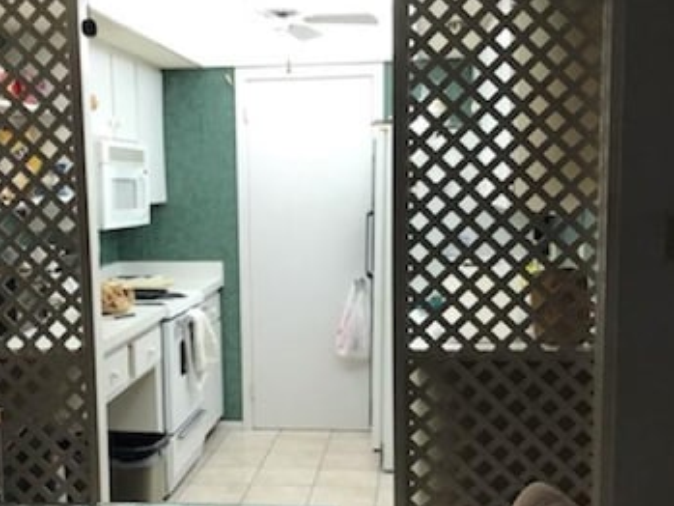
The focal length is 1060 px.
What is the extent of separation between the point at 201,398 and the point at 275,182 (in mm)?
1317

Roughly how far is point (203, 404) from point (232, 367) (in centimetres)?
61

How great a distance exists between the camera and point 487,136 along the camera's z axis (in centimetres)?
338

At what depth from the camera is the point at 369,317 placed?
5.98 m

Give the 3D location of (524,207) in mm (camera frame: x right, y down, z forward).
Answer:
(581, -138, 3382)

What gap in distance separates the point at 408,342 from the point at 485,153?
67 cm

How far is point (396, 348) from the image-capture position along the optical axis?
11.2ft

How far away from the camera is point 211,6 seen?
4.52 metres

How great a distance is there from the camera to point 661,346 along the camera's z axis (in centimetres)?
331

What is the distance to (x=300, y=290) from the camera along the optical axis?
6.07m

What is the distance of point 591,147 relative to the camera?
11.1 feet

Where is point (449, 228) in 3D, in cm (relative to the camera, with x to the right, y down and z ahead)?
(35, -7, 343)

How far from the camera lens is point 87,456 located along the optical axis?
3541 mm

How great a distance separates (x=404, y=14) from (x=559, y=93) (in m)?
0.54

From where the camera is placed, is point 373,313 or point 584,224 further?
point 373,313

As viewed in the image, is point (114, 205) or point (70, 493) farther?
point (114, 205)

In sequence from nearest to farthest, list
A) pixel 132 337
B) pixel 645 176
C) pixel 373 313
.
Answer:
pixel 645 176
pixel 132 337
pixel 373 313

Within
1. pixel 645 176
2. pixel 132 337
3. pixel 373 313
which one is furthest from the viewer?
pixel 373 313

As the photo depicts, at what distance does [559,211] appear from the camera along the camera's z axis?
133 inches

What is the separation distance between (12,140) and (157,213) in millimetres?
2607

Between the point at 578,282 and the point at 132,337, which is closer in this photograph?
the point at 578,282

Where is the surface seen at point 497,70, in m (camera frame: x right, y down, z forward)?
(0.50, -0.57, 3.44)

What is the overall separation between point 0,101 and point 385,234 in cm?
224
